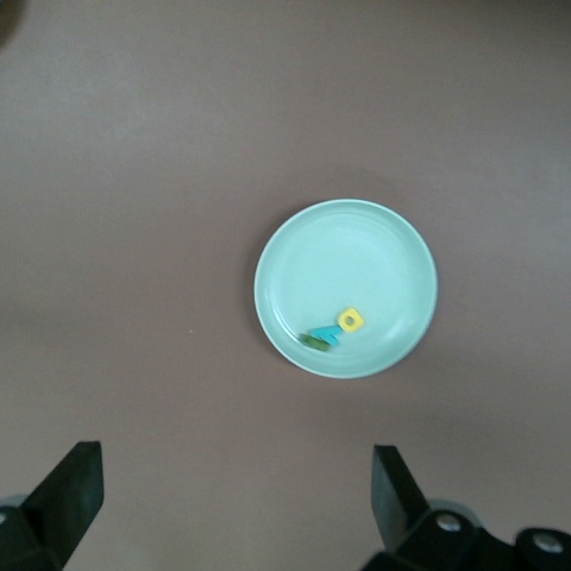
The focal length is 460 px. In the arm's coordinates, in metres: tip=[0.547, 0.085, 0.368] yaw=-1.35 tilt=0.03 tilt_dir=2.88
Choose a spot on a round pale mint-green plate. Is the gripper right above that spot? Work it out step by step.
Round pale mint-green plate: pixel (346, 252)
Going straight down, the gripper lands at: (263, 296)
Error right in the picture ~ 0.093 m
Error up in the picture ~ 0.046 m
Picture right, in the arm's axes = (cos(yaw), sin(yaw)) = (cos(-1.35), sin(-1.35)) = (0.219, -0.976)
Picture up, in the arm's axes = (-sin(yaw), cos(yaw)) = (0.976, 0.219)
Move = error right * picture right + error up * picture up = 0.093 * (0.219, -0.976) + 0.046 * (0.976, 0.219) = (0.065, -0.081) m
Goal = tip + move = (0.547, 0.085) + (0.065, -0.081) = (0.612, 0.004) m
Distance to move = sqrt(0.065**2 + (-0.081)**2) = 0.104 m
Lined up (within 0.02 m)? 0.104 >= 0.02, so no
